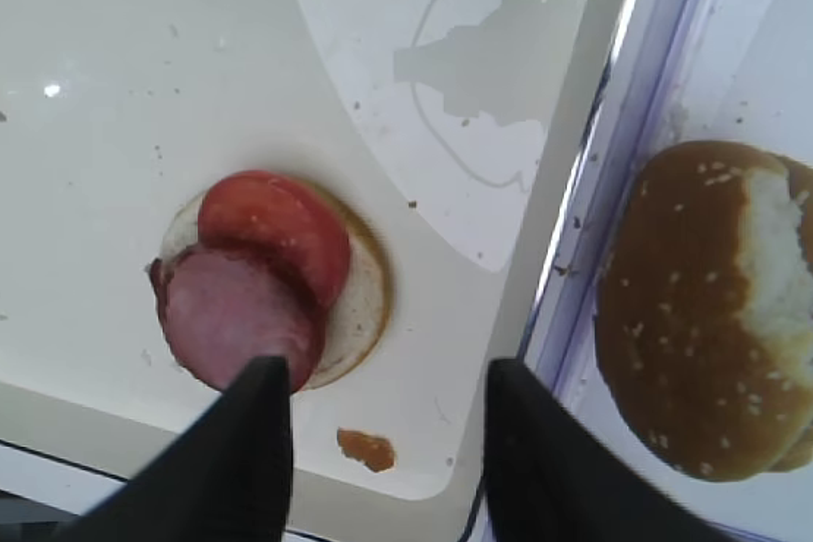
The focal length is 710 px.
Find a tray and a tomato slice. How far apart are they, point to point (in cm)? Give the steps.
Tray: pixel (113, 63), depth ~ 25.8 cm
Tomato slice: pixel (262, 208), depth ~ 23.8 cm
Offset across the image ~ 7.7 cm
Depth offset = 25.8 - 23.8 = 2.0 cm
Distance = sqrt(offset across the image**2 + depth offset**2) = sqrt(7.7**2 + 2.0**2) = 8.0 cm
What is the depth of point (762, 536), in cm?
27.7
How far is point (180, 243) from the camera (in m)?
0.26
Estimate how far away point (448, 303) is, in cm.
26.6
